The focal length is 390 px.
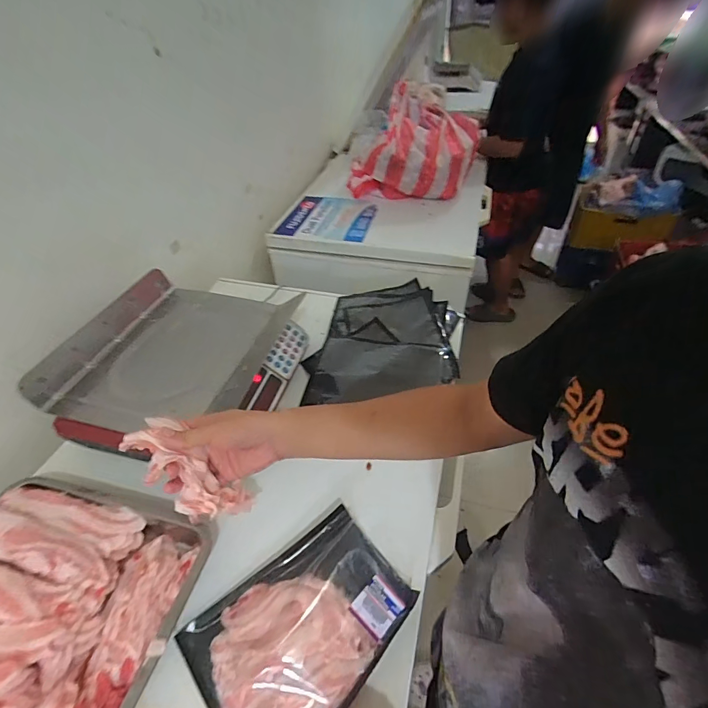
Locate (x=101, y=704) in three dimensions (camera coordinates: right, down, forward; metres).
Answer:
(-0.272, 0.377, 0.422)

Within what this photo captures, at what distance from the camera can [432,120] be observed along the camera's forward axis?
1.217m

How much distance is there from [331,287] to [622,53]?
1624 millimetres

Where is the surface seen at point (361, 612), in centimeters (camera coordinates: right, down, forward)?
(0.9, 30.6, 46.5)

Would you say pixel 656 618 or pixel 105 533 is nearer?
pixel 656 618

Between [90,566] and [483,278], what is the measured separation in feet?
6.895

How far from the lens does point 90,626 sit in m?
0.472

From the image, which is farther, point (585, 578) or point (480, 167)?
point (480, 167)

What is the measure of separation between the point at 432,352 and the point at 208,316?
45.2 centimetres

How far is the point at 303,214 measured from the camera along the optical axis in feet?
4.247

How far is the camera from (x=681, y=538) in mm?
208

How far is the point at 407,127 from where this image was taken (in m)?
1.149

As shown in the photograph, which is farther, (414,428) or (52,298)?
(52,298)

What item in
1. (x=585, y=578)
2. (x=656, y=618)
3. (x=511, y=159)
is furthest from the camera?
(x=511, y=159)

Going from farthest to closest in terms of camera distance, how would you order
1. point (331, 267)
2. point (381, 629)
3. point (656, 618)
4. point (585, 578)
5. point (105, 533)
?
point (331, 267) > point (105, 533) > point (381, 629) > point (585, 578) > point (656, 618)

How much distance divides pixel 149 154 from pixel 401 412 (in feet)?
3.467

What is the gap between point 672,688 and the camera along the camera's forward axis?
0.650 ft

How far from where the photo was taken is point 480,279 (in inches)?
85.95

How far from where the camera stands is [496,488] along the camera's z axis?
1514 millimetres

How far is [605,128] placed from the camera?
2216 mm

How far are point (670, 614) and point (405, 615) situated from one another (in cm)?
33.4

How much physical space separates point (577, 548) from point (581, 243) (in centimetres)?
229.3

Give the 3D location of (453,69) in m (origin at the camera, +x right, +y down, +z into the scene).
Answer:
(0.525, -1.496, 2.059)
